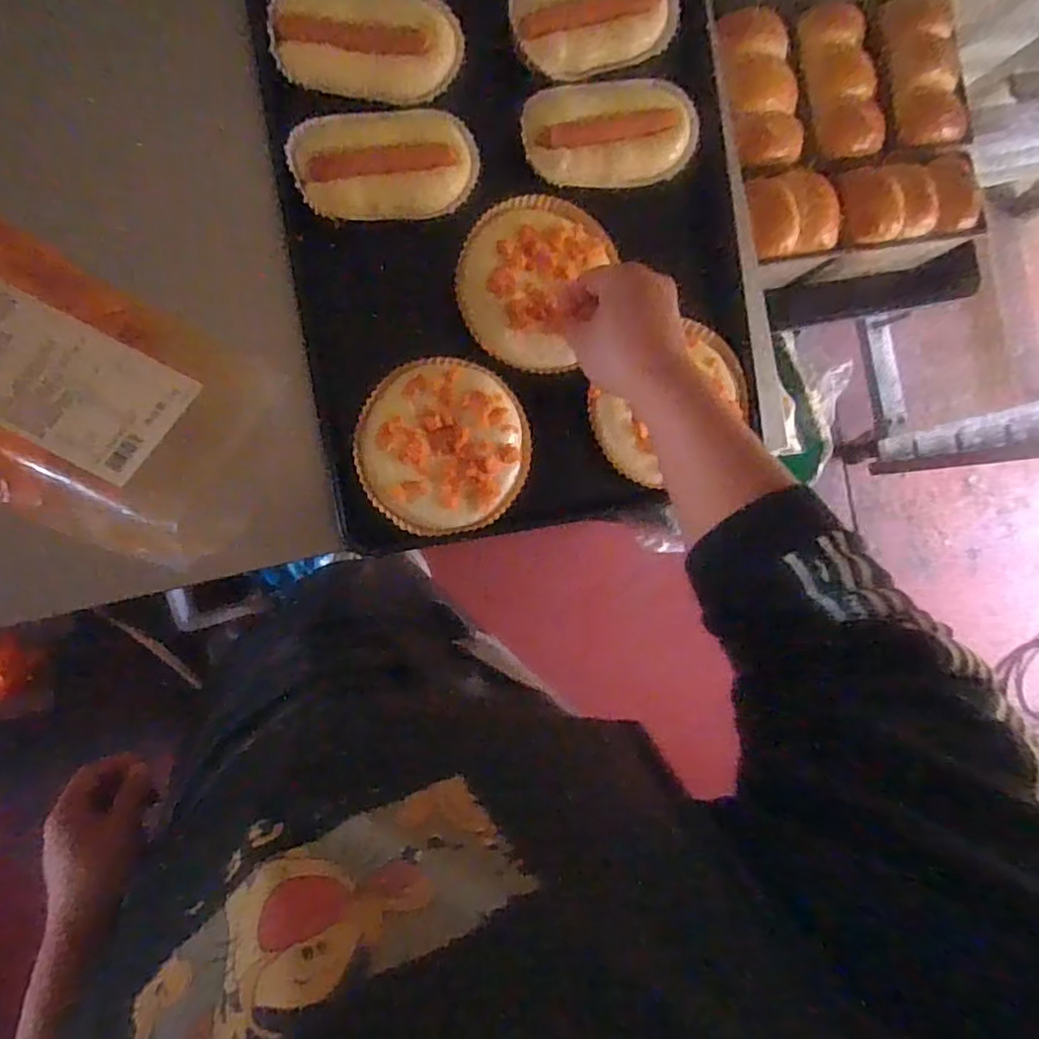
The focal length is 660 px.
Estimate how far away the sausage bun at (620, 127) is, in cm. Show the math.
Edges: (523, 145), (699, 128)
Actual size ≈ 15.7 cm
Size in pixels = √((699 − 523)² + (145 − 128)²) = 177 px
Distance = focal length × actual size / size in pixels = 660 × 15.7 / 177 = 58.5 cm
